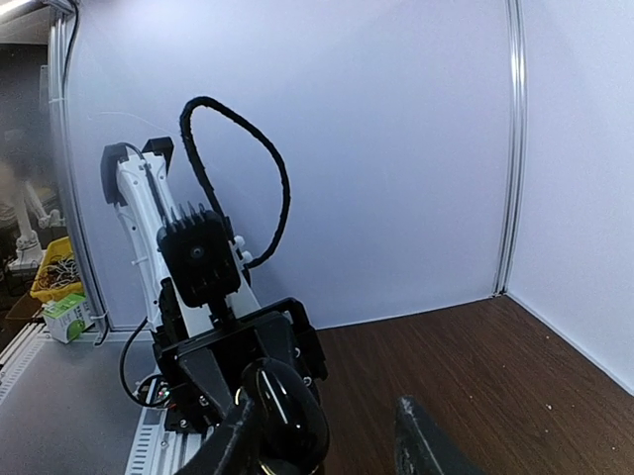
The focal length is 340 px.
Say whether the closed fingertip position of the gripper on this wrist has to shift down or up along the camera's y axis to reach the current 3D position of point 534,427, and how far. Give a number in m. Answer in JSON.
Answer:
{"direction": "down", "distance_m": 0.239}

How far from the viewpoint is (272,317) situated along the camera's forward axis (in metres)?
0.192

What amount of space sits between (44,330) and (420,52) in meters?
1.110

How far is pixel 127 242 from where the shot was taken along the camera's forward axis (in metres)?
0.625

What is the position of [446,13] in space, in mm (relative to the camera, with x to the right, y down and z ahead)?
(272, -486, 590)

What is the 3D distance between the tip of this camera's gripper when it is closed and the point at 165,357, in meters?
0.133

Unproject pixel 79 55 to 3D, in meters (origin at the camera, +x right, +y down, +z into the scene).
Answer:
(-0.482, -0.357, 0.481)

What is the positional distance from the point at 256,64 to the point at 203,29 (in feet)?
0.419

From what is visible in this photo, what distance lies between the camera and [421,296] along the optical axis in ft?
2.628

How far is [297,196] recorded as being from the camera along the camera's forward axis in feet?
2.178

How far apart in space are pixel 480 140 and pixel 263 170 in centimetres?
49.6

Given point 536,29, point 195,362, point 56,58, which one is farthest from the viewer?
point 536,29

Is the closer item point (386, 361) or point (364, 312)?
point (386, 361)

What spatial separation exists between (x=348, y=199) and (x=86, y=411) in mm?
649

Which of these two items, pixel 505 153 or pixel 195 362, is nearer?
pixel 195 362

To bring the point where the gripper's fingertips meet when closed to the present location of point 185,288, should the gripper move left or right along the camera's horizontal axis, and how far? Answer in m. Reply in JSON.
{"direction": "left", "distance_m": 0.074}

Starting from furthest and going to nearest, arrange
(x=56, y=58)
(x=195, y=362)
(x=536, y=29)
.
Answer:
(x=536, y=29) → (x=56, y=58) → (x=195, y=362)

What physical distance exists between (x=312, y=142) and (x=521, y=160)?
515 mm

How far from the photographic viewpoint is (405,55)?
610mm

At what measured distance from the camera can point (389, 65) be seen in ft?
2.007

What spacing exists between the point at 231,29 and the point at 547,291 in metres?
0.883

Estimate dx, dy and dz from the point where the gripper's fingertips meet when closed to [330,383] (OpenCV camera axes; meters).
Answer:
(0.013, 0.198, 0.444)

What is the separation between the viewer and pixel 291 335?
181mm

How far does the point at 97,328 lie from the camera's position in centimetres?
64.1

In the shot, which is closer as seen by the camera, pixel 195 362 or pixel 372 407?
pixel 195 362

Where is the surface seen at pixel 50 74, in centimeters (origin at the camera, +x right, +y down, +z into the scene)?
(-54.2, -32.0, 46.2)

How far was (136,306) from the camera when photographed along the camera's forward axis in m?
0.668
